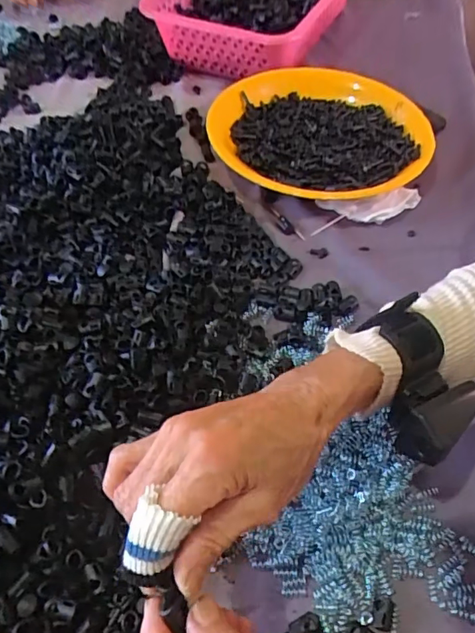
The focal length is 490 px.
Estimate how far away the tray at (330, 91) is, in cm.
56.0
